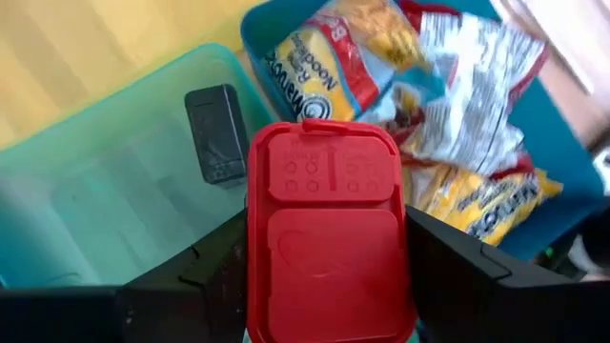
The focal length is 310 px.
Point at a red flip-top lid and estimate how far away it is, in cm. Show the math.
Pixel: (328, 237)
Endpoints: (247, 231), (405, 231)
Size in the image = 405 - 247 = 158 px
True size ≈ 4.6 cm
Depth = focal length * true size / size in the image = 310 * 4.6 / 158 = 9.0 cm
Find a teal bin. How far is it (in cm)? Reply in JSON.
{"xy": [86, 181], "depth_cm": 24.8}
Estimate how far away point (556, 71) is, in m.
0.317
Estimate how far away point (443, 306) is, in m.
0.078
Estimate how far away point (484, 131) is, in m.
0.199
